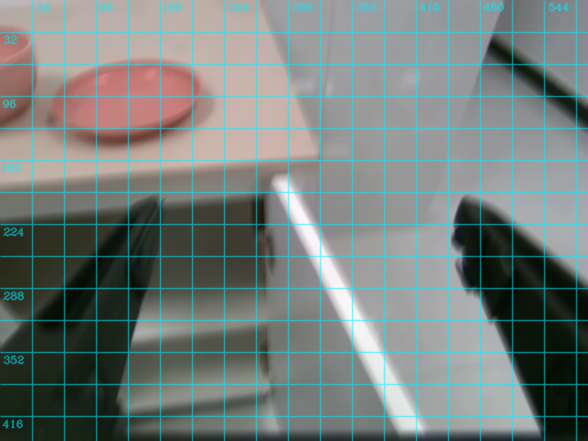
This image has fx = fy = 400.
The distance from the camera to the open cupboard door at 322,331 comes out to 0.36 m.
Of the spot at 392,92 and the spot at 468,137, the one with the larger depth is the spot at 468,137.
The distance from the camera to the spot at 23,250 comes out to 0.75 m.
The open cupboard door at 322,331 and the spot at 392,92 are 0.82 m apart.
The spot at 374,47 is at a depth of 0.93 m.
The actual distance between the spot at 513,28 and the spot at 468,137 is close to 0.86 m.
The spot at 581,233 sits 1.39 m from the camera.
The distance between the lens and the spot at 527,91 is 1.94 m.
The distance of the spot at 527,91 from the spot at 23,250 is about 2.14 m.
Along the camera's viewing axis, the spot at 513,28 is 2.09 m out.
